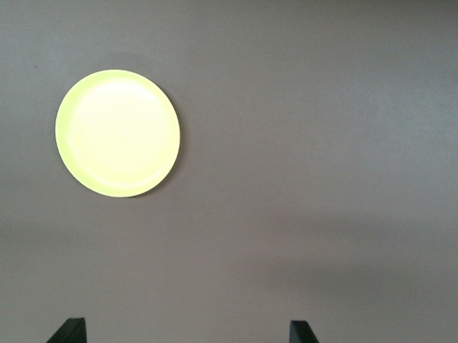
- Would you mind estimating how wide the yellow plate is?
- 0.186 m
